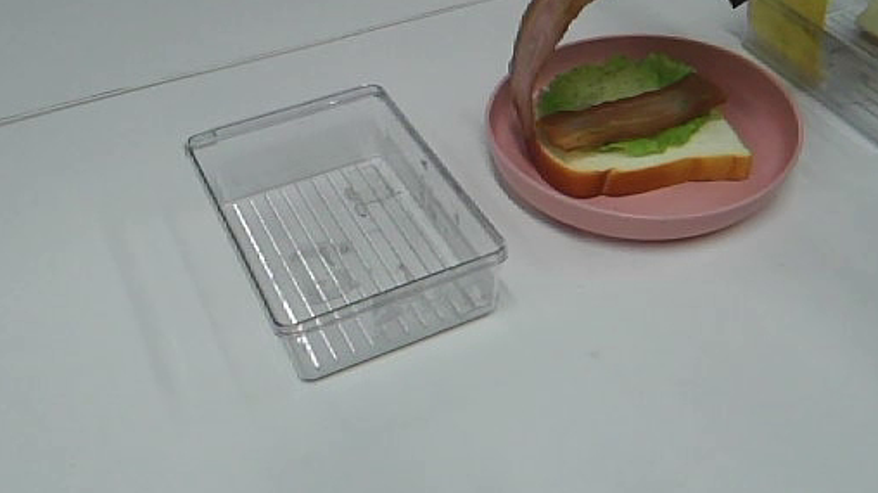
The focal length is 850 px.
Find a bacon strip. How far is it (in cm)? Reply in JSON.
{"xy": [643, 115], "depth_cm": 56.7}
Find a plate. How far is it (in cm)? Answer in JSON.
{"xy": [685, 210], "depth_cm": 54.9}
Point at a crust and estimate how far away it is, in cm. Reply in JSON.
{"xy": [725, 166], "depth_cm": 56.0}
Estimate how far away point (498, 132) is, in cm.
58.6
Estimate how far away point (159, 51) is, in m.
0.697
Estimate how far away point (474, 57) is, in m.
0.684
